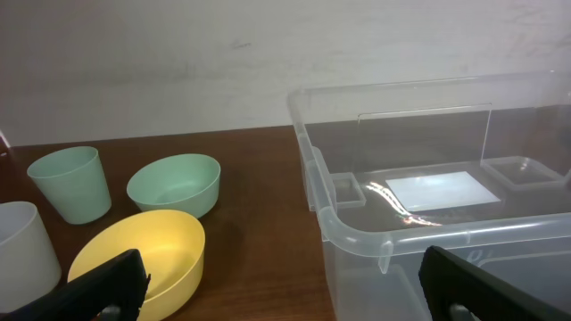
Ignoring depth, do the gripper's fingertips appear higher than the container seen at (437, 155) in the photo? No.
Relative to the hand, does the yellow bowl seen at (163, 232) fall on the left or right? Easy: left.
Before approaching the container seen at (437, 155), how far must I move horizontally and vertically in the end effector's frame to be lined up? Aligning the claw with the container seen at (437, 155) in gripper coordinates takes 228 mm to the right and 112 mm down.
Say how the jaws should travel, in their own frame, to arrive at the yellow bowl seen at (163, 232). Shift 135 mm to the left, 137 mm down and 179 mm forward.
